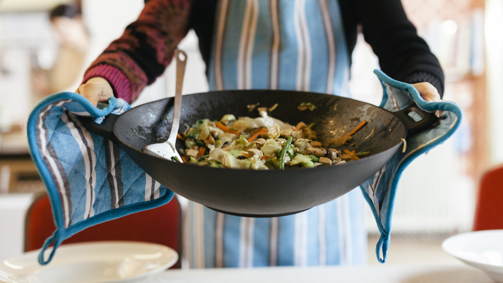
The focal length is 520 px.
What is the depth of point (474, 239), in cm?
90.8
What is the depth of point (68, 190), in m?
0.650
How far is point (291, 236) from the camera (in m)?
1.086
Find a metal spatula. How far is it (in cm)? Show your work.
Location: (171, 139)
Opposite edges: (165, 157), (183, 52)
Apparent span = sqrt((183 - 165)^2 + (157 - 52)^2) = 107 px
Actual span ≈ 14.7 cm
Depth = focal length * actual span / apparent span = 520 * 14.7 / 107 = 71.4 cm
